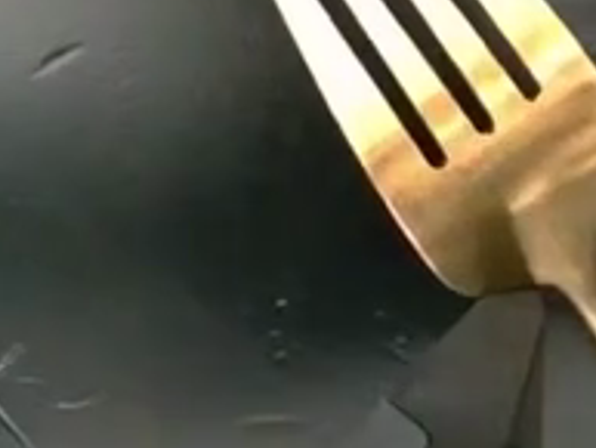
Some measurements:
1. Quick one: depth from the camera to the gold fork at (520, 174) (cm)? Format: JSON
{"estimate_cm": 10.3}
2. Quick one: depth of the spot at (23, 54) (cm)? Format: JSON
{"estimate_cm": 10.3}
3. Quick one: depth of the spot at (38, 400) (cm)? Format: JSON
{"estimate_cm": 11.2}
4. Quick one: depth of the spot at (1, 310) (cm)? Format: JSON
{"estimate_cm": 11.0}
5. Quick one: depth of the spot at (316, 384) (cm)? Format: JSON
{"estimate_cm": 11.3}
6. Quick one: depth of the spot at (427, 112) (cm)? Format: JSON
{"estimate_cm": 10.2}
